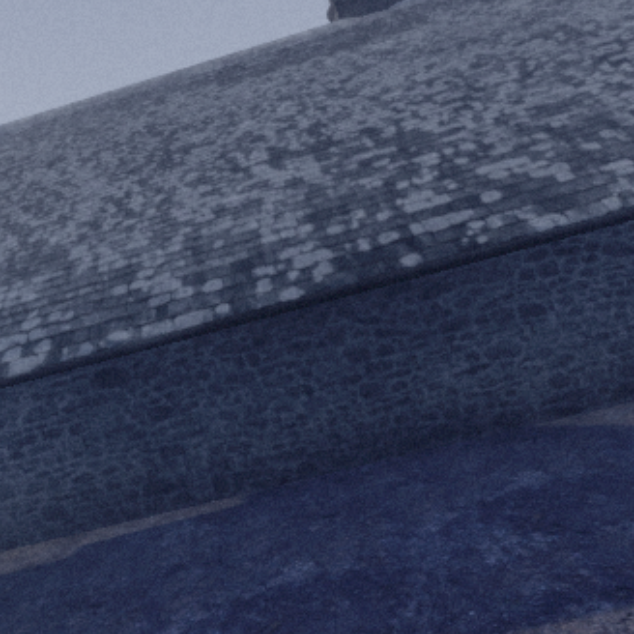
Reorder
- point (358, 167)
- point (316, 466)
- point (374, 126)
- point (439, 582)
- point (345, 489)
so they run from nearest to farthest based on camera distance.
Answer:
1. point (439, 582)
2. point (345, 489)
3. point (316, 466)
4. point (358, 167)
5. point (374, 126)

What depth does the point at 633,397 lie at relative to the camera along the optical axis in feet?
36.2

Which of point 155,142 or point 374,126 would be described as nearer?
point 374,126

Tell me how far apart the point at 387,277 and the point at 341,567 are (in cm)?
430

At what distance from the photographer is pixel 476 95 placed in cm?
1311

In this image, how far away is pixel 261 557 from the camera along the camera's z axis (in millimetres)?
8774

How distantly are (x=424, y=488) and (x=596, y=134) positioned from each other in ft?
22.8

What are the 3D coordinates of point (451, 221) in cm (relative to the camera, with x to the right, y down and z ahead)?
(220, -169, 1087)

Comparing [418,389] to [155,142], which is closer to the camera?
[418,389]

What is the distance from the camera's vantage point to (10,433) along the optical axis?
10583mm

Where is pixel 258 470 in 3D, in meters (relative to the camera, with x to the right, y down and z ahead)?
(-1.07, 2.47, 10.89)

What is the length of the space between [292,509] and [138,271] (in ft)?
16.0

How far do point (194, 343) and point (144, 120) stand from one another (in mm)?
7328

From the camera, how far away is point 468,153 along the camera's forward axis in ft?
39.1

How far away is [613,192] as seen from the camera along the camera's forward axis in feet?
35.1

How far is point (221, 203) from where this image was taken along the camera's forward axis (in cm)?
1211

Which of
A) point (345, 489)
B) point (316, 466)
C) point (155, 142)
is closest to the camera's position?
point (345, 489)

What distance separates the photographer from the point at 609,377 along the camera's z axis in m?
11.0

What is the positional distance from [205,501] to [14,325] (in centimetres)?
467

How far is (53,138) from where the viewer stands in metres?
15.1

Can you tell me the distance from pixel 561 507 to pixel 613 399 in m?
3.27

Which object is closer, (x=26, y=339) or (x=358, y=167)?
(x=26, y=339)

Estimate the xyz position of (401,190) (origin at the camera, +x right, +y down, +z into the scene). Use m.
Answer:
(1.49, -2.38, 11.53)
